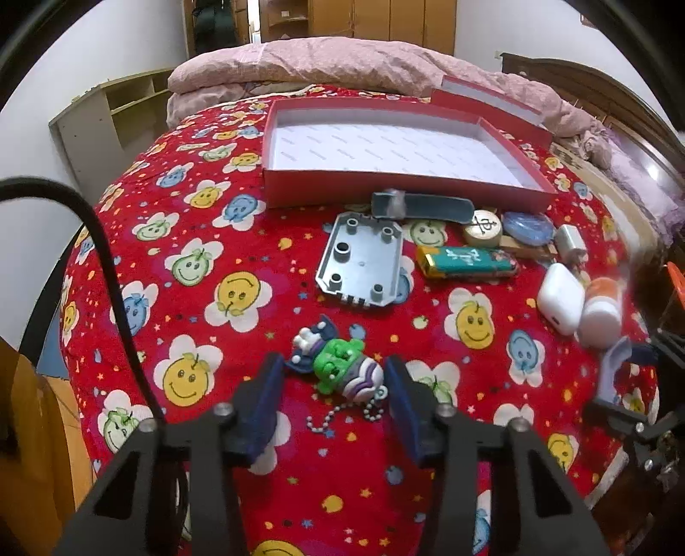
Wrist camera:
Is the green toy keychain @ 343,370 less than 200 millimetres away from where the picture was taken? Yep
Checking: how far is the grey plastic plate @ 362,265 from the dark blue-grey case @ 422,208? 68 millimetres
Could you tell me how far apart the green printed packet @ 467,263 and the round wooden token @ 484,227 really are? 41 millimetres
